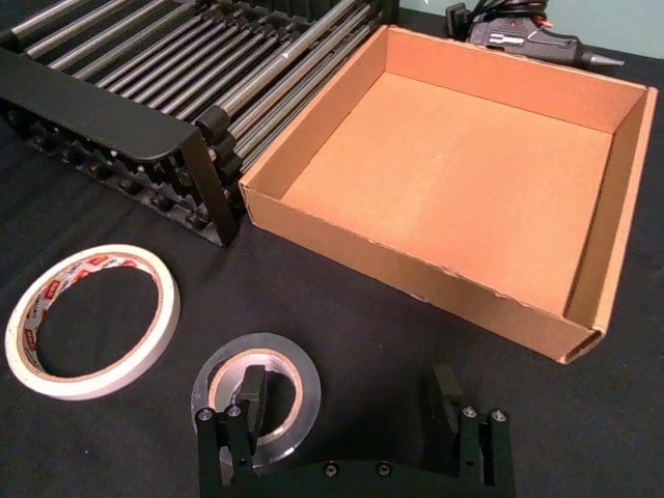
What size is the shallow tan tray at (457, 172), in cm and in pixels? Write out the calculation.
True size ≈ 20.2 cm
Edge pixels: (271, 145), (628, 230)
Size in pixels = √((628 − 271)² + (230 − 145)²) = 367 px
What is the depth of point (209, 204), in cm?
22.6
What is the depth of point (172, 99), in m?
0.342
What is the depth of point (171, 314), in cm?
22.3
